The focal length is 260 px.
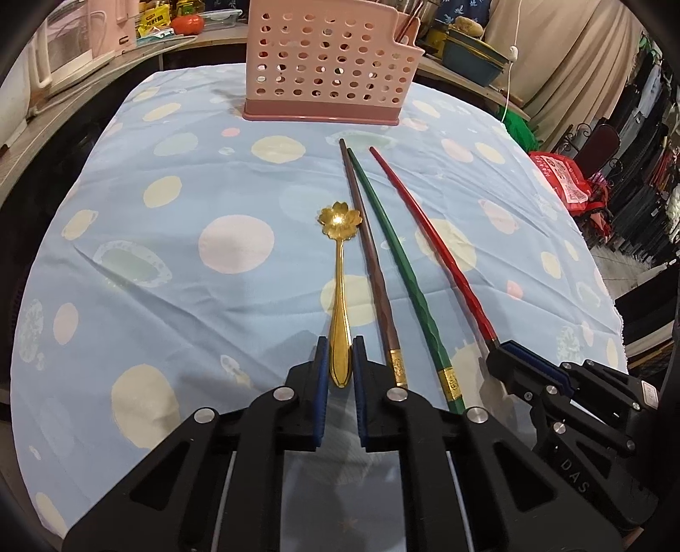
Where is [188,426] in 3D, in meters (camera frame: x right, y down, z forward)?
(-0.046, 0.046, 0.060)

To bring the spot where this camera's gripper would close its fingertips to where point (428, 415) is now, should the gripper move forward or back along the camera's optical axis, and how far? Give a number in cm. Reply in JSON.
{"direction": "back", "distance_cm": 6.3}

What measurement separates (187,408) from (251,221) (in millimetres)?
120

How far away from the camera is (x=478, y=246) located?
0.194m

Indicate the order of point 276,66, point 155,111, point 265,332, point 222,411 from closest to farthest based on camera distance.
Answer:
point 222,411
point 265,332
point 276,66
point 155,111

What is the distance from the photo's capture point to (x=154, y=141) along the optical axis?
0.625 ft

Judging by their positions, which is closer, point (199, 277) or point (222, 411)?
point (222, 411)

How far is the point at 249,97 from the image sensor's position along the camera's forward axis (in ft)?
0.691

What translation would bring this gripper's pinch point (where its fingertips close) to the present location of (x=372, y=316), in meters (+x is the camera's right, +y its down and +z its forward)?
(0.018, -0.011, 0.016)

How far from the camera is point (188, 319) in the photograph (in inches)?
4.84

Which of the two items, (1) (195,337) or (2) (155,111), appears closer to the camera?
(1) (195,337)

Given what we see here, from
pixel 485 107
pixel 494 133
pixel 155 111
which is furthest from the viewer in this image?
pixel 485 107

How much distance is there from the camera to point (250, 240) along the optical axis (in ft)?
0.509

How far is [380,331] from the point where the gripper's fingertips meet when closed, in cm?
2.6

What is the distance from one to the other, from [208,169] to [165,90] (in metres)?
0.265

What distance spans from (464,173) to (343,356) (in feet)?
0.775

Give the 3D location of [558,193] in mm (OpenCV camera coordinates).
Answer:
(824, -309, 694)

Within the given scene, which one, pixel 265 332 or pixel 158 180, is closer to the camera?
pixel 265 332

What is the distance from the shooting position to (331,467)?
0.332 feet

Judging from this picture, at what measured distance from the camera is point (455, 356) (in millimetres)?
143

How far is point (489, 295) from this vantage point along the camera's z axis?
172mm

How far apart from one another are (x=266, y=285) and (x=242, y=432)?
9.3cm

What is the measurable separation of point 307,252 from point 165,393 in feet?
0.382

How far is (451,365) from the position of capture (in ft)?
0.446

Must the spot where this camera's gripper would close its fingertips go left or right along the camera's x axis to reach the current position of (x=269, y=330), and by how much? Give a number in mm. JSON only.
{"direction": "left", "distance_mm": 37}

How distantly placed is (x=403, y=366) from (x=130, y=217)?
212mm

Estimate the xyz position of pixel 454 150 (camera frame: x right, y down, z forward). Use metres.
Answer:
(0.140, -0.154, 0.274)
